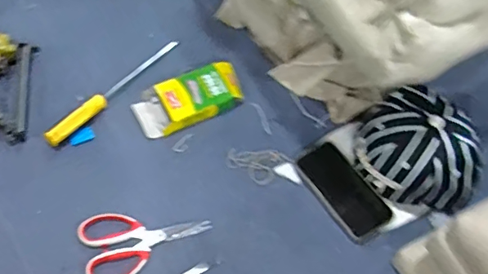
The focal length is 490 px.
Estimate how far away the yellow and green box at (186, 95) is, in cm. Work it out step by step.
Opposite edges: (137, 120), (237, 78)
Actual size across the view: about 18.0 cm
Apparent size = sqrt((237 - 137)^2 + (120 - 78)^2) = 108 px
Distance = focal length * actual size / apparent size = 490 * 18.0 / 108 = 81.7 cm
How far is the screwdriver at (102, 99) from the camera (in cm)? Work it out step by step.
Opposite edges: (47, 142), (177, 41)
Actual size across the view: about 27.2 cm
Apparent size = sqrt((177 - 47)^2 + (142 - 41)^2) = 165 px
Distance = focal length * actual size / apparent size = 490 * 27.2 / 165 = 80.8 cm
